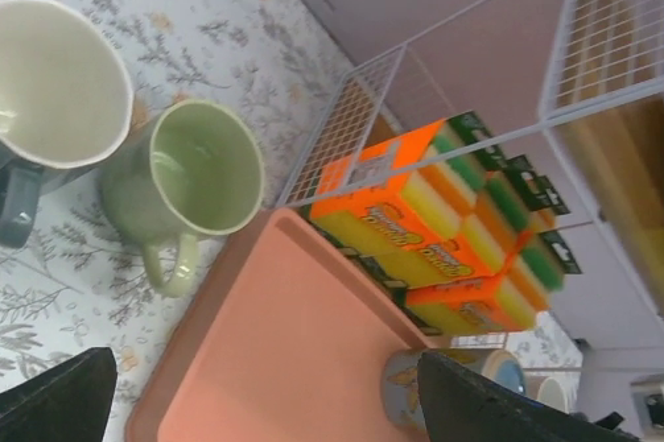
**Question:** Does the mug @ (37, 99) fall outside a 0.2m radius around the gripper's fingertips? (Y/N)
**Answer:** Y

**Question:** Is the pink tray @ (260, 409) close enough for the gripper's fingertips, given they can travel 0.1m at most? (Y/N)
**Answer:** N

